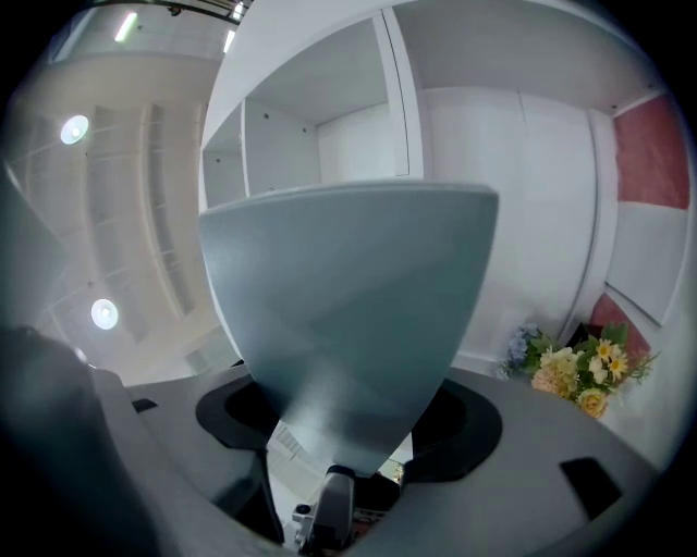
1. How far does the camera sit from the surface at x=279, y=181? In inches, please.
Looks like 13.5in.
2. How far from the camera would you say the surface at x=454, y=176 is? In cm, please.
About 29.8cm from the camera.
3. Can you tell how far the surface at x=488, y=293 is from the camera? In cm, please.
I'd estimate 33.6cm.
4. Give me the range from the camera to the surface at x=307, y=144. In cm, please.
Close to 38.6cm.
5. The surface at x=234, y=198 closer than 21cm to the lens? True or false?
false
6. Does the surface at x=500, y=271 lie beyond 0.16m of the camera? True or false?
true
